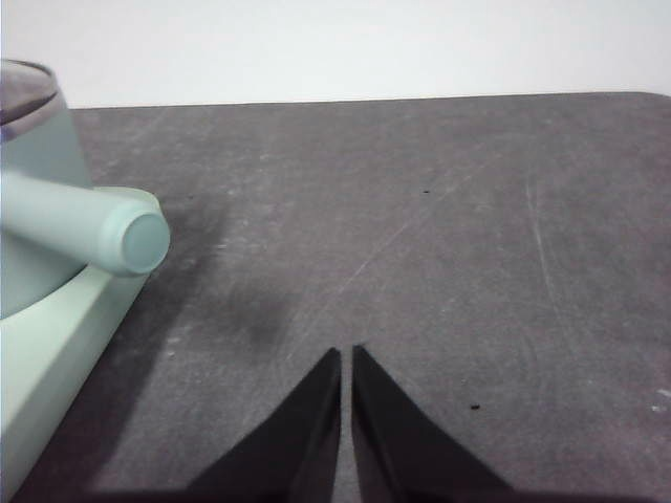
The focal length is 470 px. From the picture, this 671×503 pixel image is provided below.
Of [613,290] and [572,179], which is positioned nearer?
[613,290]

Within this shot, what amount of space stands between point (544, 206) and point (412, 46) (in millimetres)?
333

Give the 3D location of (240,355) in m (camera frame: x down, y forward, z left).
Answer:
(0.062, 0.279, 0.061)

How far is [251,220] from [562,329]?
0.255 metres

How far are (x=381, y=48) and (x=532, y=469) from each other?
1.840ft

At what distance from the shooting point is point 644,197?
421 mm

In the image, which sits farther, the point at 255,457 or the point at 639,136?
the point at 639,136

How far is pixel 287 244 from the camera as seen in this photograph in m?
0.375

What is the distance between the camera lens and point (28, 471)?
198mm

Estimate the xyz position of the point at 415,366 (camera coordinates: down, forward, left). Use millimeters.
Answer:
(66, 269, -41)

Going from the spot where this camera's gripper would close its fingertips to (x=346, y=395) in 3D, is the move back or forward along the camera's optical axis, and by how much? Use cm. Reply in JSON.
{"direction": "forward", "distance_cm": 12.9}

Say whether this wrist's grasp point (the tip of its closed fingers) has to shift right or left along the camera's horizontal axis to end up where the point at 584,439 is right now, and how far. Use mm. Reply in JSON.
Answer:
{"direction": "right", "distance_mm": 115}

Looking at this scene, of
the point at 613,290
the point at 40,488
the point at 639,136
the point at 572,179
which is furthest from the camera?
the point at 639,136

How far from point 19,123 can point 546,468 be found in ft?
0.939

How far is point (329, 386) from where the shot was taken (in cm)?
9.9

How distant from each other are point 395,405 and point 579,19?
2.235 feet

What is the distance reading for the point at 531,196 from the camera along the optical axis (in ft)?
1.402

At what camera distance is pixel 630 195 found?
42.5cm

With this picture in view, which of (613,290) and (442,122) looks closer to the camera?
(613,290)

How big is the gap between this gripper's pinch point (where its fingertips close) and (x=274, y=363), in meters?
0.160

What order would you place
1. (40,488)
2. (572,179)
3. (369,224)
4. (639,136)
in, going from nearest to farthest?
(40,488)
(369,224)
(572,179)
(639,136)

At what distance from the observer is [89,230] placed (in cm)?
17.8

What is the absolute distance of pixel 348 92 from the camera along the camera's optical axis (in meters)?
0.668

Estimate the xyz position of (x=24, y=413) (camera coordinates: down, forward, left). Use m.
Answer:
(0.066, 0.190, 0.128)

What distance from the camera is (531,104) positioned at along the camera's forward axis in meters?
0.638

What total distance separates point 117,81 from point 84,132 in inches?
4.42

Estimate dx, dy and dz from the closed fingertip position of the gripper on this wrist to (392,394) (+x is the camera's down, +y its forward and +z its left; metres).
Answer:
(-0.001, -0.029, -0.009)
